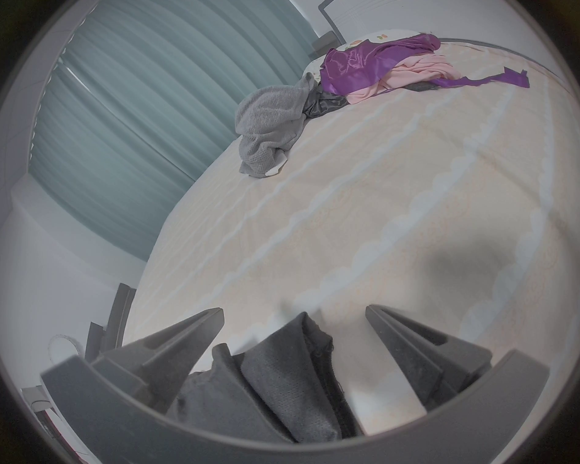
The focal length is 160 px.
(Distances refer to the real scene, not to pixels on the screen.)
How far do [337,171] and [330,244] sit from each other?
0.09 metres

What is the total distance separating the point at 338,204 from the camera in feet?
0.47

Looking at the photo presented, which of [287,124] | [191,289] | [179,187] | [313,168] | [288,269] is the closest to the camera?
[288,269]

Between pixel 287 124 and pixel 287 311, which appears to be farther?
pixel 287 124

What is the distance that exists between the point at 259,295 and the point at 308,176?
14.8 cm

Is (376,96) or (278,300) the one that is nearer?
(278,300)

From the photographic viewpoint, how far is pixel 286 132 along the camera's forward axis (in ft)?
0.91

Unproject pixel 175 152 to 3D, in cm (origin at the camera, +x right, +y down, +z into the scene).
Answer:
(-100.6, -69.5, 111.0)

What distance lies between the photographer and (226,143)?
1.19m

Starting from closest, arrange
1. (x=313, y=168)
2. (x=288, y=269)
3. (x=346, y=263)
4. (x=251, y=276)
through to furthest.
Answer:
1. (x=346, y=263)
2. (x=288, y=269)
3. (x=251, y=276)
4. (x=313, y=168)

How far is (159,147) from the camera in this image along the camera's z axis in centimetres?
103.5

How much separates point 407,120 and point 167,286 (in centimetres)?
55.6

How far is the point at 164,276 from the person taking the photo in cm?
37.7

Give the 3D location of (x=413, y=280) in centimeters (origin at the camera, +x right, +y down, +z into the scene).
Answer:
(7.4, 2.9, 7.8)

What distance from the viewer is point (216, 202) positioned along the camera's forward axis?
0.38 m

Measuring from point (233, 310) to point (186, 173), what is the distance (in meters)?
1.56

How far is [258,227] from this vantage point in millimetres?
199

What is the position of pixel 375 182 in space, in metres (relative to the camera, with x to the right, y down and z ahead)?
(0.077, -0.044, 0.129)

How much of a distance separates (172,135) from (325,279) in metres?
1.60

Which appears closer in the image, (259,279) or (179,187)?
(259,279)

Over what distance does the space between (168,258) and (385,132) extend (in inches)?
24.69

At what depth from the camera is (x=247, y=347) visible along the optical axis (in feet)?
0.38

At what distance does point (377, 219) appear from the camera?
4.40 inches
